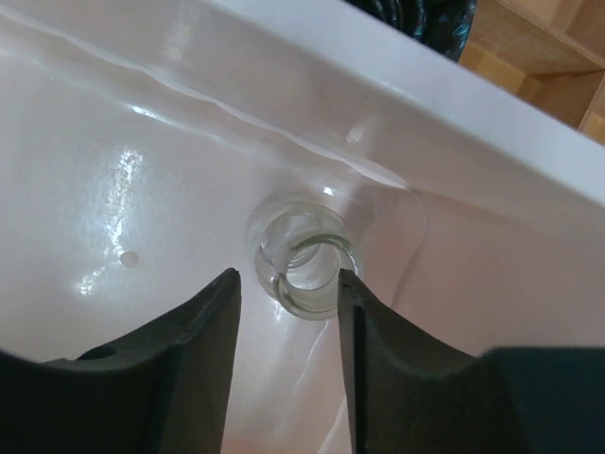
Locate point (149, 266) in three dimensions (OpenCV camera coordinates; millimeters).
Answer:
(-81, 21, 217)

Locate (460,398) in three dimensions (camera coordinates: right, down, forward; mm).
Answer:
(15, 17, 39)

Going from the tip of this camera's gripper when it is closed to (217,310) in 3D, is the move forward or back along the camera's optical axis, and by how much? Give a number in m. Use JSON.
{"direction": "back", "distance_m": 0.047}

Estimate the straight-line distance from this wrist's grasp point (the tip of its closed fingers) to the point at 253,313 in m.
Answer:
0.090

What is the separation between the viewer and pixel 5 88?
0.622 ft

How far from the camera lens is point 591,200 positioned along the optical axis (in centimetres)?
9.2

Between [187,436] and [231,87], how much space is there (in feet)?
0.326

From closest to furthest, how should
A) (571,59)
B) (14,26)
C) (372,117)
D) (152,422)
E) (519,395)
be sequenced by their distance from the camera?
(519,395), (152,422), (372,117), (14,26), (571,59)

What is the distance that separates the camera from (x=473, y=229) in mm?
155

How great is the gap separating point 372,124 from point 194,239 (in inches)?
5.43

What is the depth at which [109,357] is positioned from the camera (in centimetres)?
6.8

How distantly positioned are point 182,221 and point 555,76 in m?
0.215

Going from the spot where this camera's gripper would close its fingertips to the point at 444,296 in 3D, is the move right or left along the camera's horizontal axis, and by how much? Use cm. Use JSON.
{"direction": "right", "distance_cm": 6.3}

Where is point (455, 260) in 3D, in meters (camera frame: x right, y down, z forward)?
(0.061, 0.013, 0.163)

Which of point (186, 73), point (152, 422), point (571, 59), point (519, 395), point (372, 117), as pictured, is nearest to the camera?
point (519, 395)

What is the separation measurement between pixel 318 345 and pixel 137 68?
170 millimetres

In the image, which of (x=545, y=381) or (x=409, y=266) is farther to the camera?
(x=409, y=266)

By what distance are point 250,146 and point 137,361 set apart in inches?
6.27

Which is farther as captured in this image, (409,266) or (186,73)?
(409,266)

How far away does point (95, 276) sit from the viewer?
0.701ft

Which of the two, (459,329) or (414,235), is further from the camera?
(414,235)

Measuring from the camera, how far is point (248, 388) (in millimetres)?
239

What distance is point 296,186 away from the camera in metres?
0.220

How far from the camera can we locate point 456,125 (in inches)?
3.29

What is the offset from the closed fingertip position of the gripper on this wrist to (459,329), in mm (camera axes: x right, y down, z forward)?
(64, 20, 2)

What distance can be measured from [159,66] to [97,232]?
0.341 ft

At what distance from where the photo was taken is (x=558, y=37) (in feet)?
0.607
